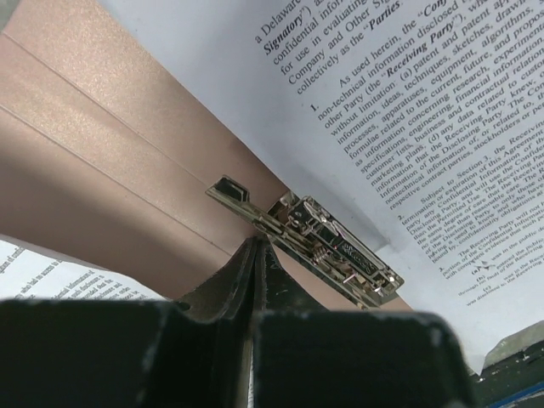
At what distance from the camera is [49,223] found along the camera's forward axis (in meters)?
0.134

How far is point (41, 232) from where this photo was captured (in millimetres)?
136

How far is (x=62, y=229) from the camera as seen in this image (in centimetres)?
13.7

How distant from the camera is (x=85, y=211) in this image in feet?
0.436

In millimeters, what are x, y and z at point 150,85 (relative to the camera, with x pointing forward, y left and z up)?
(108, 40, 40)

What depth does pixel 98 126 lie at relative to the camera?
11.4 centimetres

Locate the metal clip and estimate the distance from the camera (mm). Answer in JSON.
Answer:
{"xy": [311, 241], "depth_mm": 145}

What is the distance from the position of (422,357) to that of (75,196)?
13.5 cm

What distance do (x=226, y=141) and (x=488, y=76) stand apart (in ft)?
0.325

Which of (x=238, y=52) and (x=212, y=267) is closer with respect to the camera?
(x=238, y=52)

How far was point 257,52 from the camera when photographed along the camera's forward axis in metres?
0.106

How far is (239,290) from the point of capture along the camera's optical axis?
0.087 meters

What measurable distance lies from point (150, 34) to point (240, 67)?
0.094 ft

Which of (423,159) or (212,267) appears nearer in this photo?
(423,159)

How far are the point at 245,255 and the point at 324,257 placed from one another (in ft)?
0.150

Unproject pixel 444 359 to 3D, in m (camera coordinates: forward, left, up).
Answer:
(0.030, -0.016, -0.014)

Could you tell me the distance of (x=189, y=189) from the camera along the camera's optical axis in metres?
0.133

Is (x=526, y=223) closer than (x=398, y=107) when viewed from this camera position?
No
